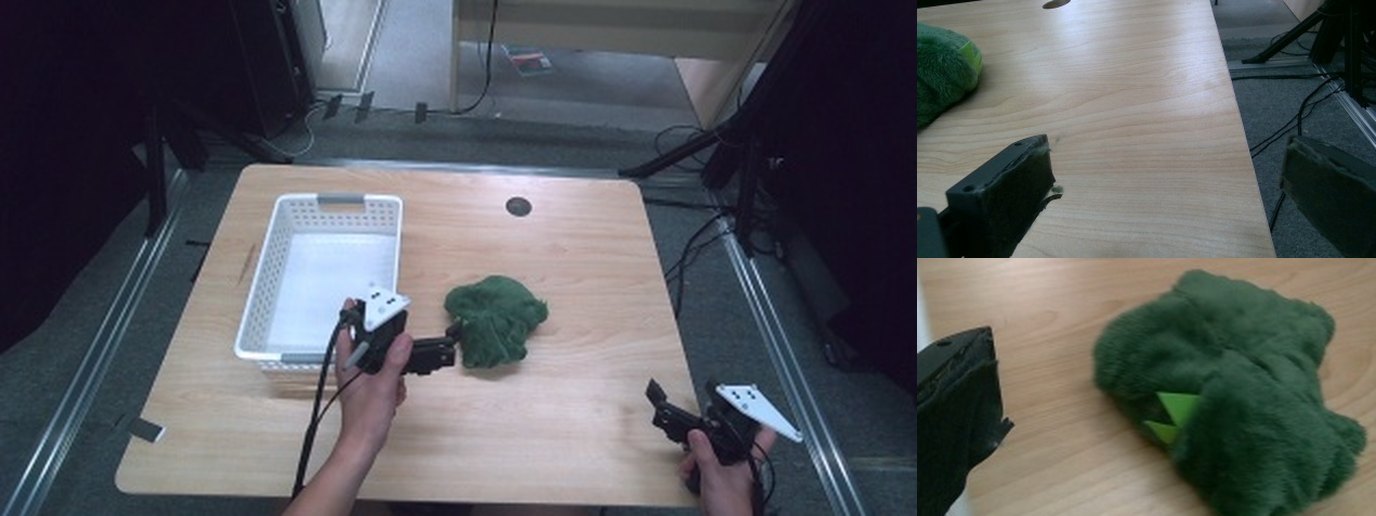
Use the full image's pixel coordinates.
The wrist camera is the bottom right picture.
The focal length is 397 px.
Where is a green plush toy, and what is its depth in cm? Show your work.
Pixel: (1234, 399)
Edges: (1164, 295), (1337, 487)
Span in pixels = √((1337 - 1164)² + (487 - 295)²) = 258 px
Real span ≈ 13.0 cm
Depth = focal length · real span / span in pixels = 397 · 13.0 / 258 = 20.0 cm
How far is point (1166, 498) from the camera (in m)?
0.201
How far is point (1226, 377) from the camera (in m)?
0.195
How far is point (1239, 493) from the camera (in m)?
0.182
